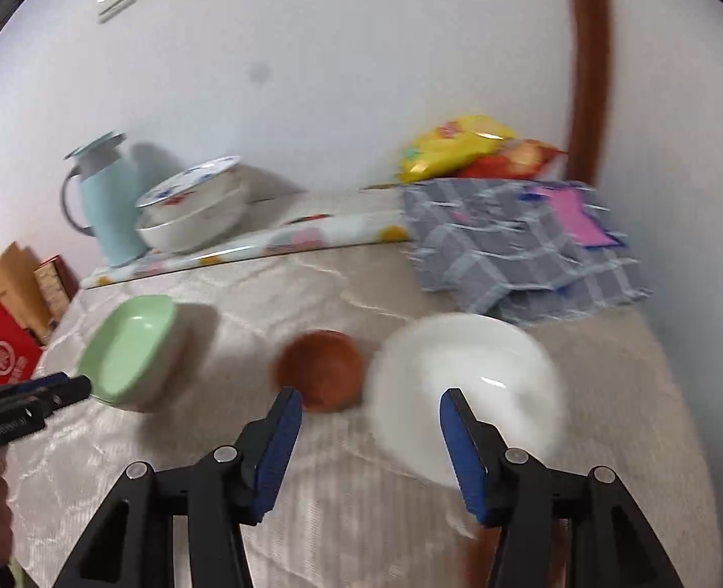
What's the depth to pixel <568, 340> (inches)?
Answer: 10.0 inches.
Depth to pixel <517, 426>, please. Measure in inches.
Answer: 6.9 inches.
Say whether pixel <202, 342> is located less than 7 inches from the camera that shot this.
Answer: No.
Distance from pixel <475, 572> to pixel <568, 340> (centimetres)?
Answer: 22.5 centimetres.
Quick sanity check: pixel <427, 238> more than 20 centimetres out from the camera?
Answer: Yes.
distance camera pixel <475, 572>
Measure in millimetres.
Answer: 123 millimetres.
